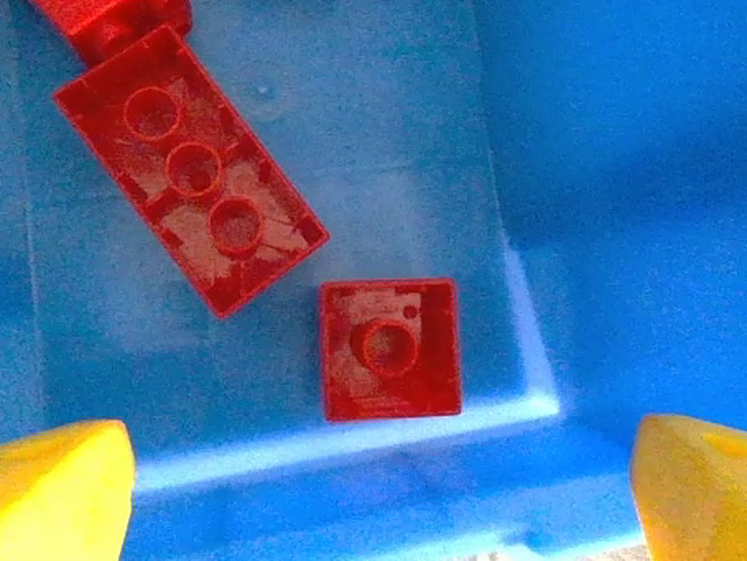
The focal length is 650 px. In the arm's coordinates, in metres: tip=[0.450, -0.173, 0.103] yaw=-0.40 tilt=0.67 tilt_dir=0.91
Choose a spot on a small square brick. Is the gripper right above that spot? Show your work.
Small square brick: pixel (389, 347)
Spot straight below the gripper: (325, 410)
Error right in the image ≈ 0.015 m
Error up in the image ≈ 0.015 m
Image right, in the arm's axes = (cos(yaw), sin(yaw)) = (cos(-0.40), sin(-0.40)) = (0.921, -0.389)
Image up, in the arm's axes = (-sin(yaw), cos(yaw)) = (0.389, 0.921)
Move = error right * image right + error up * image up = 0.015 * (0.921, -0.389) + 0.015 * (0.389, 0.921) = (0.020, 0.008) m
Goal = tip + move = (0.450, -0.173) + (0.020, 0.008) = (0.470, -0.165) m
Length of the move = sqrt(0.020^2 + 0.008^2) = 0.022 m
Lined up (within 0.02 m)? 0.022 >= 0.02, so no
